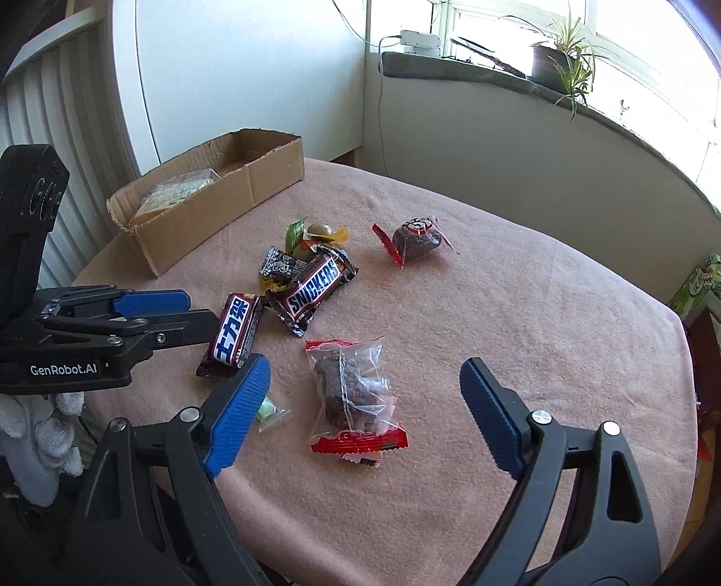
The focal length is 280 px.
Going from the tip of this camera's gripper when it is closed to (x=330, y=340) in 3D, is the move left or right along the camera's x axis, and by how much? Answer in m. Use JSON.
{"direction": "left", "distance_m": 0.024}

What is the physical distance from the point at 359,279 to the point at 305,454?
15.0cm

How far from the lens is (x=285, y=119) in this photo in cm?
51.1

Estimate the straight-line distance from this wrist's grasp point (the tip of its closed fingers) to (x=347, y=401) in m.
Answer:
0.031

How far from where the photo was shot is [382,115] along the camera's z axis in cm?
68.9

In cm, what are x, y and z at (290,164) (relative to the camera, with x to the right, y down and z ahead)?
(-9.3, -15.9, 33.2)

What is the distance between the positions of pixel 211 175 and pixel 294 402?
1.005 ft

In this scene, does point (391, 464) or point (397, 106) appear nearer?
point (391, 464)

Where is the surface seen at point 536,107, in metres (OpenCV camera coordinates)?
(0.408, -0.419, 0.459)

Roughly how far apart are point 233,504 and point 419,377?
15.0cm

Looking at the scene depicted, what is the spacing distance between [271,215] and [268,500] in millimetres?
285

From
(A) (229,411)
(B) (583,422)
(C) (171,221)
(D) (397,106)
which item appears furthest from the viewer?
(D) (397,106)

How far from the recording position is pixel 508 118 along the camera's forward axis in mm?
516

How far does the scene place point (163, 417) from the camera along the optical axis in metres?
0.143

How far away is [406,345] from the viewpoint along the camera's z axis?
0.200m

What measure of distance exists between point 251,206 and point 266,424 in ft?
0.838

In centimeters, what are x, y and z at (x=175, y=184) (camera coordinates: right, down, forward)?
(-24.4, -13.2, 28.6)

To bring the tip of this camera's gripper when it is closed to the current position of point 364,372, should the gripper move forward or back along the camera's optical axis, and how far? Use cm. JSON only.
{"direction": "forward", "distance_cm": 2.8}

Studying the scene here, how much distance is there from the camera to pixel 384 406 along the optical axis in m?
0.147

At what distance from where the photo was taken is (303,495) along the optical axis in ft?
0.409

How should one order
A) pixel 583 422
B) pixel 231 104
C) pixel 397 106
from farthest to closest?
pixel 397 106, pixel 231 104, pixel 583 422

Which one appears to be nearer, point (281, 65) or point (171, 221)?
point (171, 221)

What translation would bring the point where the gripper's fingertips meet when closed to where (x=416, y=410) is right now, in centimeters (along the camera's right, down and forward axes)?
(3.4, 4.4, 3.5)

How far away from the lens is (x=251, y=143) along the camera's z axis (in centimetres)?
39.5

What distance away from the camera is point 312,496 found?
0.409 ft

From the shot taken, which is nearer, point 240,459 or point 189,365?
point 240,459

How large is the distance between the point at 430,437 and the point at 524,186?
2.219 ft
